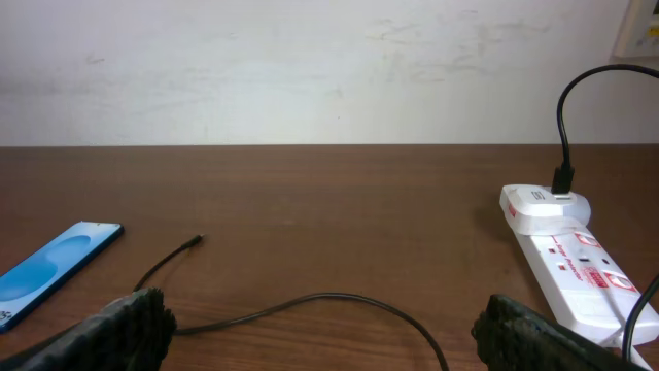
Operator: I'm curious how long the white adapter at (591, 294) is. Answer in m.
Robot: 0.156 m
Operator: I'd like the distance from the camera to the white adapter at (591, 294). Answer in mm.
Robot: 268 mm
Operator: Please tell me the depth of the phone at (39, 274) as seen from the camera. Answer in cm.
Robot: 36.1 cm
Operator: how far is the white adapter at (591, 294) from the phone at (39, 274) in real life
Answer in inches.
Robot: 21.1 in
